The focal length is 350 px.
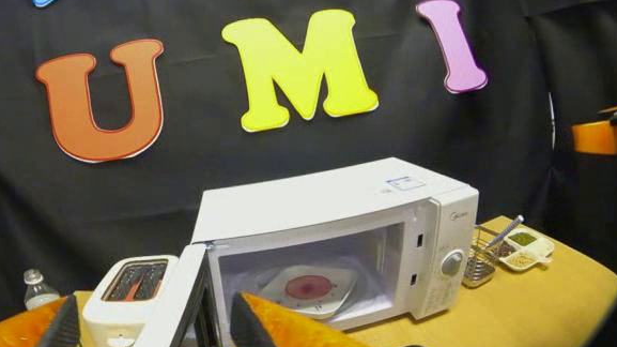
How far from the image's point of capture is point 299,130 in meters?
0.765

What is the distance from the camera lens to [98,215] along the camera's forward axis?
624mm

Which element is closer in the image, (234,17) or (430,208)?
(430,208)

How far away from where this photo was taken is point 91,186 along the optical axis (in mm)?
614

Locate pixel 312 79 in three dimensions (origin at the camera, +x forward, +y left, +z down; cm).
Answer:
(75.8, -1.9, -23.6)

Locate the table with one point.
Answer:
[511,336]

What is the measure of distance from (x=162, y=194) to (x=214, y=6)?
0.496m

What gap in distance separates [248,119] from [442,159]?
0.526 metres

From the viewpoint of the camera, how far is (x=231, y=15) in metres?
0.684

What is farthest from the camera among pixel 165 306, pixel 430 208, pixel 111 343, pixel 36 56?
pixel 36 56

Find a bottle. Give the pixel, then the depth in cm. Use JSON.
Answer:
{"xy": [36, 288], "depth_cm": 33.0}

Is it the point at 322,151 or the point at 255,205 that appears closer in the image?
the point at 255,205

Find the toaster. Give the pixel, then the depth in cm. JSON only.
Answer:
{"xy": [126, 299], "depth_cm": 36.9}

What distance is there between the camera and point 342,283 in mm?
574

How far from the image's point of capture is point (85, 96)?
58.8 centimetres

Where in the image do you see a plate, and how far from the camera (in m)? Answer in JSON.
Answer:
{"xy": [308, 288], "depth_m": 0.562}

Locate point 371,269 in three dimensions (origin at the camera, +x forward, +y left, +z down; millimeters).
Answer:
(581, -123, 185)

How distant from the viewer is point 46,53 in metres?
0.541

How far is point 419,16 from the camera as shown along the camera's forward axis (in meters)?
0.808

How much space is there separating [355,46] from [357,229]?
1.774 feet

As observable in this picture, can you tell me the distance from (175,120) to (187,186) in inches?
6.49
